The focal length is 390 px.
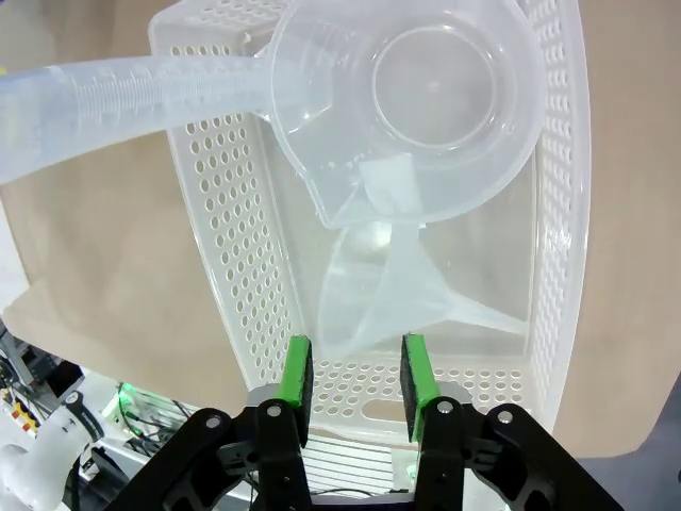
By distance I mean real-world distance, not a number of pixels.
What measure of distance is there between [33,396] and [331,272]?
1.98 m

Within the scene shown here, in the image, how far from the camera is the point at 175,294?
0.37 meters

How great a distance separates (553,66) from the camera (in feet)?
0.52

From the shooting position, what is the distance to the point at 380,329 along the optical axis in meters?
0.30

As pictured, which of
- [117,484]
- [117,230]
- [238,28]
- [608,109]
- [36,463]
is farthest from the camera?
[117,484]

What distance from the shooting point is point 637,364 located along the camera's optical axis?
24.1cm

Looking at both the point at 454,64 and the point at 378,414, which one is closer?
the point at 454,64

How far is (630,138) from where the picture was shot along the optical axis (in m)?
0.18

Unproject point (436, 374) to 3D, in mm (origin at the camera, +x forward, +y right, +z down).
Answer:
(286, 73, 89)

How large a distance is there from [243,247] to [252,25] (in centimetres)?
15.4

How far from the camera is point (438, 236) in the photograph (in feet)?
0.84

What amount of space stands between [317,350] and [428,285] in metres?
0.12

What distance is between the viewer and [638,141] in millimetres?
183

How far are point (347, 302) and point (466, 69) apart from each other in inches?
7.51

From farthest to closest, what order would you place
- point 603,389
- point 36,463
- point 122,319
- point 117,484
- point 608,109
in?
point 117,484, point 36,463, point 122,319, point 603,389, point 608,109

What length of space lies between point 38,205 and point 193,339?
29.2 cm

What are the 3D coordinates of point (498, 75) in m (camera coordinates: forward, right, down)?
(0.200, 0.093, -0.110)

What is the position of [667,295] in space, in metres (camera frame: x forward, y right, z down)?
(0.212, 0.241, 0.026)

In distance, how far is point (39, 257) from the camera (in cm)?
44.9

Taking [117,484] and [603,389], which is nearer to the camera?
[603,389]

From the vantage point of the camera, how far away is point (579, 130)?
5.51 inches

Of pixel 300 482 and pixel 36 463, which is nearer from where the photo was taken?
pixel 300 482

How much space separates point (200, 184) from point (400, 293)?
160 millimetres
